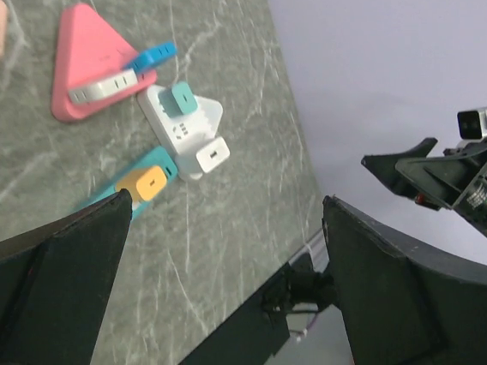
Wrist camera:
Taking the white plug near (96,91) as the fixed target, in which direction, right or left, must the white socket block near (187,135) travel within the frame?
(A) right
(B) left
B
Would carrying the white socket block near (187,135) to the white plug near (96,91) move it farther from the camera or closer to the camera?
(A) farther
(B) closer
B
